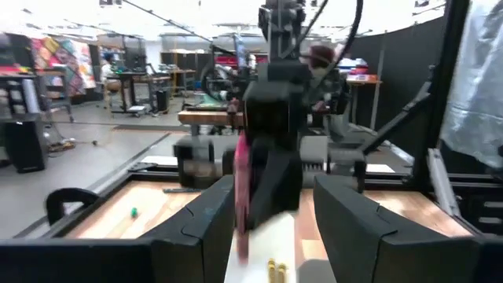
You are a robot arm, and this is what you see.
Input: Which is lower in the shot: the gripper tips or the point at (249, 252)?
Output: The point at (249, 252).
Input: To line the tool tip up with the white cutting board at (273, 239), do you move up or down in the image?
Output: Down.
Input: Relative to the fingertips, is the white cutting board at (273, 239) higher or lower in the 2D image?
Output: Lower.
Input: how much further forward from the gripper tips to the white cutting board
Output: 8.5 inches.
